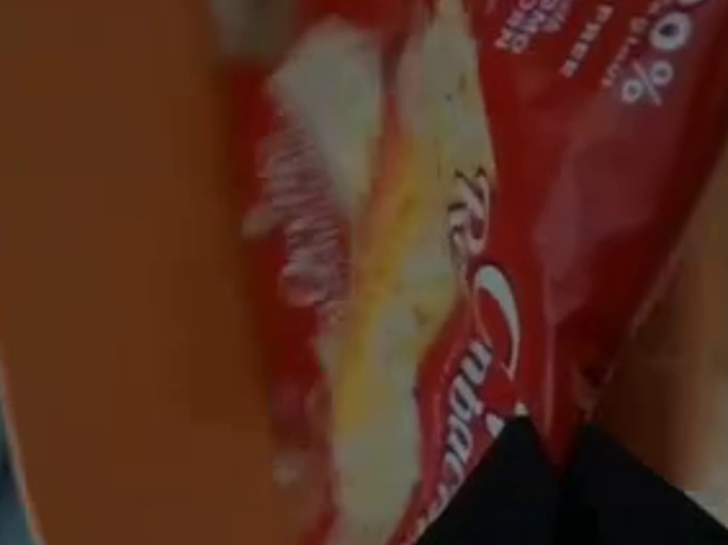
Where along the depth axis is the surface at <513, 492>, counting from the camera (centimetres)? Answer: 8.0cm
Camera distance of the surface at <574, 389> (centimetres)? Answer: 10.0cm
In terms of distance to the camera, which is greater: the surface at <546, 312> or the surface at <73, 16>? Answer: the surface at <73, 16>
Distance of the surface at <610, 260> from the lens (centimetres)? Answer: 9.7cm
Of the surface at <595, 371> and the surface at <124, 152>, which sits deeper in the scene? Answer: the surface at <124, 152>
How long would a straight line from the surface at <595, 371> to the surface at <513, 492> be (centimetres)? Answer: 2.6cm
